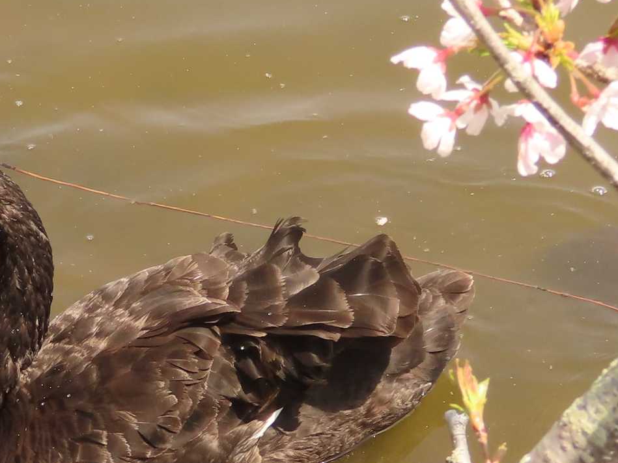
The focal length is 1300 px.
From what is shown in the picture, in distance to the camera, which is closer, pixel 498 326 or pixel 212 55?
pixel 498 326

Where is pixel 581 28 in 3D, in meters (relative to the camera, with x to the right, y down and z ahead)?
(1.27, -0.95, 6.21)

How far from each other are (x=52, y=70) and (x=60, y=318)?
6.02 feet

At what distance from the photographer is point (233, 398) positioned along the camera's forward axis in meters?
4.36

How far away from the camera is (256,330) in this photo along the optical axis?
4256 millimetres

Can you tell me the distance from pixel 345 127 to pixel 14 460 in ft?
7.59

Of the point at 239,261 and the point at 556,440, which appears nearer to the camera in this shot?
the point at 556,440

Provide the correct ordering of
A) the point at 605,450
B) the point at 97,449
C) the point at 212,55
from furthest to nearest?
the point at 212,55, the point at 97,449, the point at 605,450

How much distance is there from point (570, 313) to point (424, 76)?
334cm

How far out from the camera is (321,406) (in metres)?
4.50

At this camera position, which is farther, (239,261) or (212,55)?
(212,55)

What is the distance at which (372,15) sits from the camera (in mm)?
6322

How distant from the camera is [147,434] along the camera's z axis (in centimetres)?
423

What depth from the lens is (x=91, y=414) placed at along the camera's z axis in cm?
426

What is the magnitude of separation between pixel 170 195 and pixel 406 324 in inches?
61.5

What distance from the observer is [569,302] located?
16.9ft

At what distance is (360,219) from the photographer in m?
5.51

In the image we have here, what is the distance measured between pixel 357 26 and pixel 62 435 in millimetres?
2812

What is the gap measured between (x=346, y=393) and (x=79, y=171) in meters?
1.80

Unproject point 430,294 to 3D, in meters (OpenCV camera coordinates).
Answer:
(0.43, 0.23, 4.68)

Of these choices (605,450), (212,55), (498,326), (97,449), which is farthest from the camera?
(212,55)

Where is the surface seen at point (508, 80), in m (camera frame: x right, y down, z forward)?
(0.28, -0.21, 1.87)

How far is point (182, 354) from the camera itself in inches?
169
